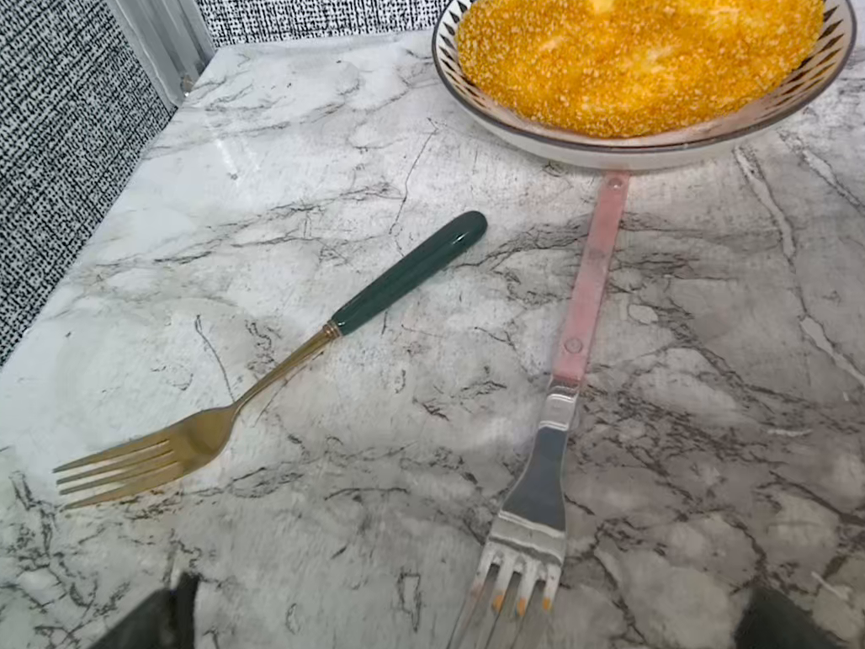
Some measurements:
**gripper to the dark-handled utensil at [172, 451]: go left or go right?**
I'm going with left.

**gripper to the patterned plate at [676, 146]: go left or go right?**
I'm going with right.

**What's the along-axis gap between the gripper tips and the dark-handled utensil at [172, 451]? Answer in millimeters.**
About 102 mm, forward only.

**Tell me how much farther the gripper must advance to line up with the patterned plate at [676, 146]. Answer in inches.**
6.5 in in the pointing direction.

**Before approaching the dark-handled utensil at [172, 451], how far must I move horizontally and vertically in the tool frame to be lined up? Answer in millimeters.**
It's 105 mm to the left and 57 mm down.

